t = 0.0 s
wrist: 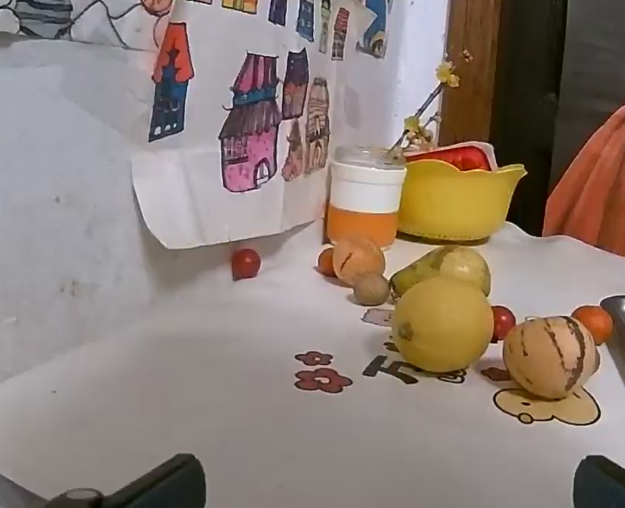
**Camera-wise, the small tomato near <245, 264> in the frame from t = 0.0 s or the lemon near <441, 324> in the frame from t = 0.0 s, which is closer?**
lemon

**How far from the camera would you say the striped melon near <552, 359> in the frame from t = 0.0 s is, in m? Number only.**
0.275

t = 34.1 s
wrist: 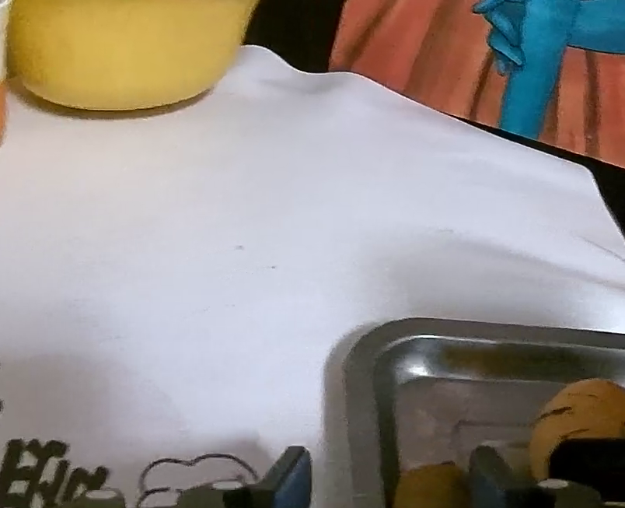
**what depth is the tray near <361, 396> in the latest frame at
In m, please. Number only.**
0.201

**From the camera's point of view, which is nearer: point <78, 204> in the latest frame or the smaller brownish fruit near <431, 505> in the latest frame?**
smaller brownish fruit near <431, 505> in the latest frame

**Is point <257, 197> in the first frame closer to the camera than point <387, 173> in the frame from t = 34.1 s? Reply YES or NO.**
NO.

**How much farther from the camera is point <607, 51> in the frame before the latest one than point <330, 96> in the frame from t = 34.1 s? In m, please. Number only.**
0.452

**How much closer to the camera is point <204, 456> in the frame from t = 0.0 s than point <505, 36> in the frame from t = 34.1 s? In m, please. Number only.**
0.458

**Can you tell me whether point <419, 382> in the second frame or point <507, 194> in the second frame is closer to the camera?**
point <419, 382> in the second frame

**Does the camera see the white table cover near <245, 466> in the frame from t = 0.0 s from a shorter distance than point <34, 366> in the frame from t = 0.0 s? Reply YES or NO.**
YES.

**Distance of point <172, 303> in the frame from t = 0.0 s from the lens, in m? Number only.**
0.402

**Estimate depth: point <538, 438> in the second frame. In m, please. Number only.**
0.166

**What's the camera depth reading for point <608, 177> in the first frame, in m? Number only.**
0.958

